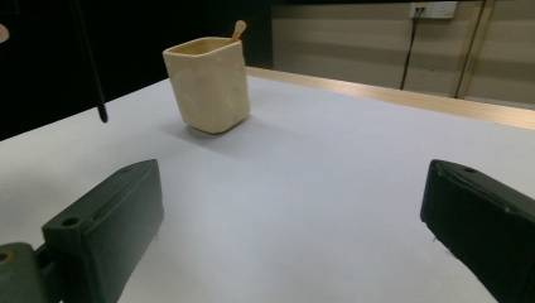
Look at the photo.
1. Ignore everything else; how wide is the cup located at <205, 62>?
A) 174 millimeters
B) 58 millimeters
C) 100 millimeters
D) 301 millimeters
C)
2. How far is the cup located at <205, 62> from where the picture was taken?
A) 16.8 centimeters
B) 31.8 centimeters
B)
